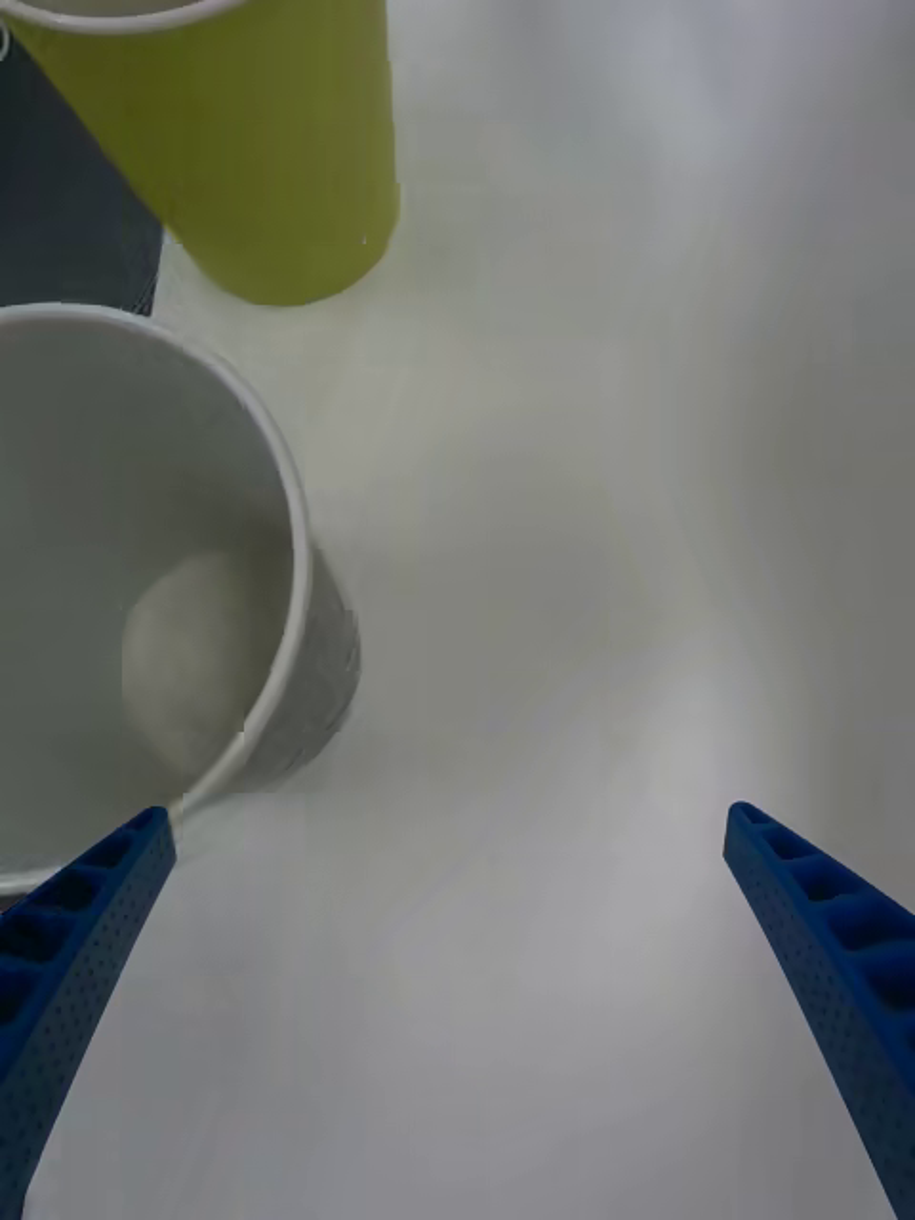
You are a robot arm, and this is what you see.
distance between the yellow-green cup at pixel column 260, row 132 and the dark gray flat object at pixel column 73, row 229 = 26.6 cm
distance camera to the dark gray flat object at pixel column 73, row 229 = 55.1 cm
